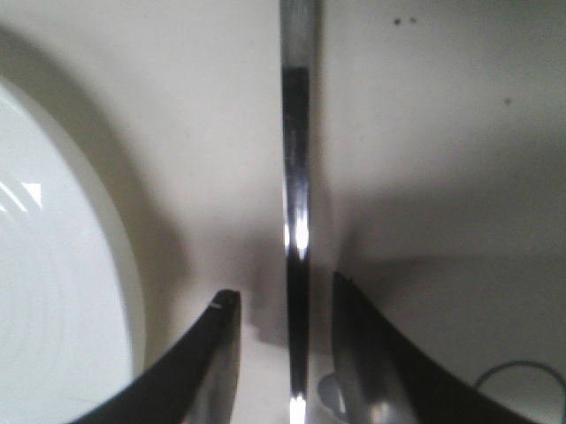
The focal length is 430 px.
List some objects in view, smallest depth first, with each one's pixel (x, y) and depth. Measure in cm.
- black cable: [556, 375], 11.4 cm
- white plate: [72, 316], 15.4 cm

